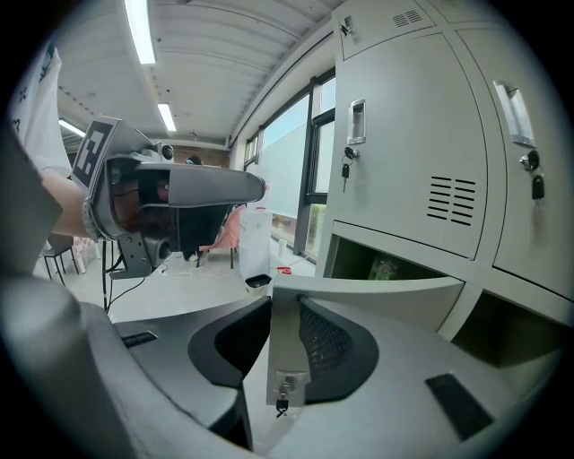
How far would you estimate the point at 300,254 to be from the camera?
1604 mm

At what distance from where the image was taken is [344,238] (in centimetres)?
27.2

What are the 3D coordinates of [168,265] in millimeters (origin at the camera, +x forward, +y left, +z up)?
(1509, 1681, -515)

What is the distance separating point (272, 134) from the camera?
86.52 inches

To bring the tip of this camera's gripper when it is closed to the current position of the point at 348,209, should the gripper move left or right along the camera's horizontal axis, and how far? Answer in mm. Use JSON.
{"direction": "right", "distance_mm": 131}

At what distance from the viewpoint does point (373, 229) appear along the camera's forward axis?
8.52 inches

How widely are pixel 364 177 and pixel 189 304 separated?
1.561 m

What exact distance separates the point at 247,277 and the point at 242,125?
3237 millimetres

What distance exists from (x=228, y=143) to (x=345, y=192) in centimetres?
460.7

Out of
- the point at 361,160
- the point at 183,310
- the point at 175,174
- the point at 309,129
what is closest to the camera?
the point at 175,174

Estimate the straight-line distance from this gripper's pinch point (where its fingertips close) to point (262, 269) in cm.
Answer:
144.7

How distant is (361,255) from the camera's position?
1.142 ft

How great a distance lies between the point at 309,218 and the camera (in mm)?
1518

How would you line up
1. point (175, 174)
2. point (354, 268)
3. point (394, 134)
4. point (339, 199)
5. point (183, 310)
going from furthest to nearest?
point (183, 310), point (354, 268), point (339, 199), point (394, 134), point (175, 174)

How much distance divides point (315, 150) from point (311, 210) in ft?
2.130

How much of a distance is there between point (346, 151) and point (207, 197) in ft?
0.798

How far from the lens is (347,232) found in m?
0.263

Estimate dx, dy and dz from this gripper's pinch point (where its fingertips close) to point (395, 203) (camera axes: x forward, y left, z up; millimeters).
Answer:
(76, -181, 94)

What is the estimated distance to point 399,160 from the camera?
167 millimetres

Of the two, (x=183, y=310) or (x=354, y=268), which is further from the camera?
(x=183, y=310)

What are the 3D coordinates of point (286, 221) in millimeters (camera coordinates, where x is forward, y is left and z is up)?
(2014, 12, 112)

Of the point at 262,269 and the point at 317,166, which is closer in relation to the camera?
the point at 317,166

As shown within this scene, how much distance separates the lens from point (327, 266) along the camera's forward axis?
32.0 centimetres

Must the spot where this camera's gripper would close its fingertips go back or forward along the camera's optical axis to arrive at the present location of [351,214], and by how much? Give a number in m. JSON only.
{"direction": "forward", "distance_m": 0.148}

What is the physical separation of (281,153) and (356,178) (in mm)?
2029

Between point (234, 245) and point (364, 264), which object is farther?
point (234, 245)

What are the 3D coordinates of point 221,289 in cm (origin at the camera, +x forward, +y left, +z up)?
(132.1, 72.3, -65.3)
